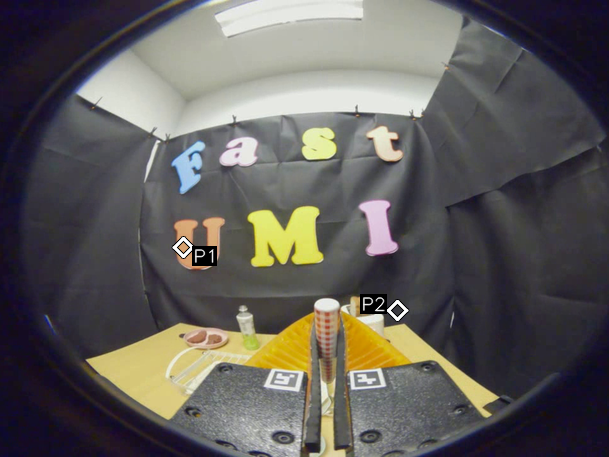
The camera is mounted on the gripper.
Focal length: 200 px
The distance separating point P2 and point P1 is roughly 1179 mm.
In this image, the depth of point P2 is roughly 876 mm.
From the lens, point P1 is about 965 mm away.
